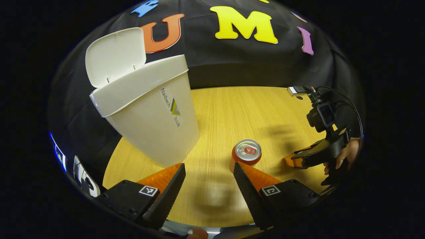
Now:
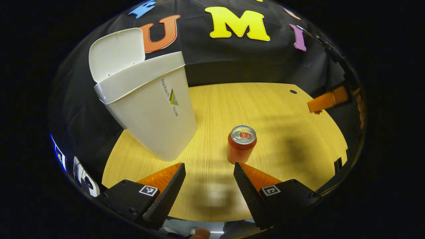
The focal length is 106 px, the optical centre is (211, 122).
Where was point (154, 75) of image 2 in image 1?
[153, 84]
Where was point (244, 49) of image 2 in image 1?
[251, 52]
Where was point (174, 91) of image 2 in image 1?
[175, 100]
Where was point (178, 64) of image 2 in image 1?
[180, 70]
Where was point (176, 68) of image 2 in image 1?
[177, 75]
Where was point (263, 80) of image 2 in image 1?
[268, 85]
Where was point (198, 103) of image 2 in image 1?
[201, 107]
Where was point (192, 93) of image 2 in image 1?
[195, 97]
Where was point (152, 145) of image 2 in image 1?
[153, 155]
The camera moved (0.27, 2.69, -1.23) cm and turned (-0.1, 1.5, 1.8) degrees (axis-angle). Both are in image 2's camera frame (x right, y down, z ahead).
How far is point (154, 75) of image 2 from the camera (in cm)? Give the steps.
In image 1: (153, 84)
Lens distortion: too large to triangulate
Estimated depth: about 14.7 cm
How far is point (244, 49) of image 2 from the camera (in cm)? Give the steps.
In image 1: (251, 52)
Lens distortion: too large to triangulate
Estimated depth: about 41.5 cm
